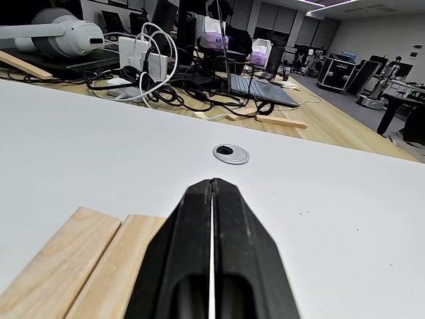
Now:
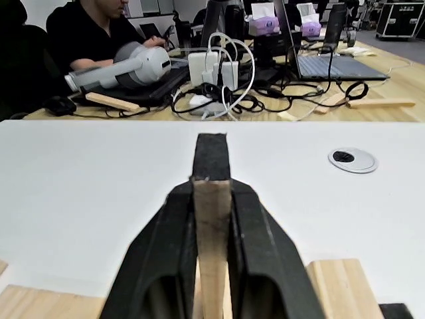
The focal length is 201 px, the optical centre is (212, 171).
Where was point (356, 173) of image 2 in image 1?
[228, 163]
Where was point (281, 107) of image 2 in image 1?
[201, 108]
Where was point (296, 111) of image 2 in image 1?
[211, 113]
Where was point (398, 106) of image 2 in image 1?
[294, 126]
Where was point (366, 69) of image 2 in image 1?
[285, 97]
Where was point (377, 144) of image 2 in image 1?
[259, 147]
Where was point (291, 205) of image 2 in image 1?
[157, 178]
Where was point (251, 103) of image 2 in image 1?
[170, 96]
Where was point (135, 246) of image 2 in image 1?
on the gripper
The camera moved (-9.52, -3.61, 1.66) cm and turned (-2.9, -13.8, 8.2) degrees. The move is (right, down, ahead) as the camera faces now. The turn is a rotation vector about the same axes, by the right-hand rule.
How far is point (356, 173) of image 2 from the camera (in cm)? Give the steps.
In image 1: (228, 163)
Lens distortion: small
Without the rotation = (228, 163) rotated by (2.9, 13.8, -8.2) degrees = (276, 146)
Shift in x = 276 - 356 = -80 px
Pixels from centre = 276 - 212 = 64 px
Depth = (focal length · move right - pixels from centre · move ahead) / shift = (201 · (-9.52) - 64 · 1.66) / (-80) = (-1913.52 - 106.24) / (-80) = -2019.76 / (-80) = 25.2 cm
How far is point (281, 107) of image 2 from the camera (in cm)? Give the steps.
In image 1: (201, 108)
Lens distortion: small
Without the rotation = (201, 108) rotated by (2.9, 13.8, -8.2) degrees = (240, 95)
Shift in x = 240 - 281 = -41 px
Pixels from centre = 240 - 212 = 28 px
Depth = (focal length · move right - pixels from centre · move ahead) / shift = (201 · (-9.52) - 28 · 1.66) / (-41) = (-1913.52 - 46.48) / (-41) = -1960 / (-41) = 47.8 cm
